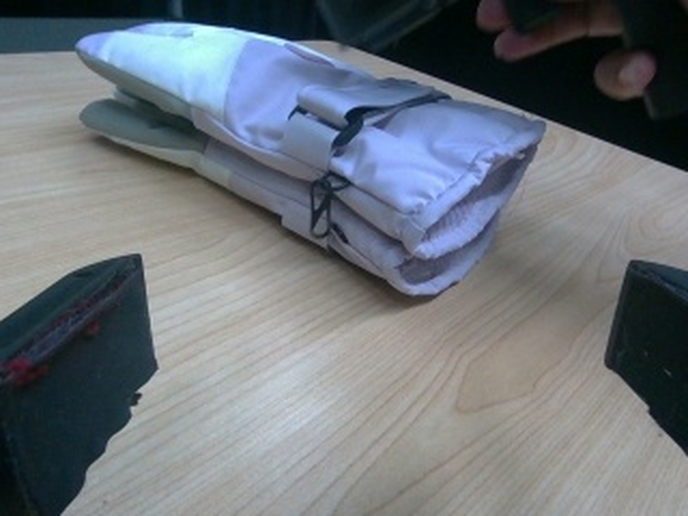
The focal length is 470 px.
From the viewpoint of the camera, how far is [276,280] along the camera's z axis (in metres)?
0.205

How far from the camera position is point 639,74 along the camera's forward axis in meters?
0.176

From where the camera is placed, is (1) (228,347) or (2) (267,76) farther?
(2) (267,76)

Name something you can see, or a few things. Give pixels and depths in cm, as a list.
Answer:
- gloves (310, 138): 18.6 cm

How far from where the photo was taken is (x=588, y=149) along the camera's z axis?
0.414 meters

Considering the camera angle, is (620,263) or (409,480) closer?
(409,480)

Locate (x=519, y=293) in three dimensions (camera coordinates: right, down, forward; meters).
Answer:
(0.084, 0.017, 0.224)

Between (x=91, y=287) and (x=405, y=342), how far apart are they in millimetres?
134

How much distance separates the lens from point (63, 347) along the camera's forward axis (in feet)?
0.200

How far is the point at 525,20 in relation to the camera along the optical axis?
0.631 feet

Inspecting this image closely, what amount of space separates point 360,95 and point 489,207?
0.074 meters

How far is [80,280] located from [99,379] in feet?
0.052

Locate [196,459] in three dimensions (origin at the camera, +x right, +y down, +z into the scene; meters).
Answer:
(-0.043, 0.058, 0.133)

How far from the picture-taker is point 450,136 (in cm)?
18.5

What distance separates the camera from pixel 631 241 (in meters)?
0.284

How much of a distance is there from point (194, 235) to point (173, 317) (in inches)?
2.25

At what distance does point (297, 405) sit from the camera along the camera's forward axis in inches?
6.06
